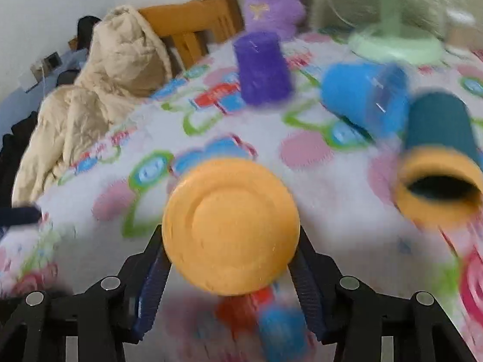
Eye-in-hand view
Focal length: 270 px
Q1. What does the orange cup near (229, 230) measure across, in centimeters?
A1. 5.5 cm.

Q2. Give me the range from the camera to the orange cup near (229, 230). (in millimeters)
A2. 100 mm.

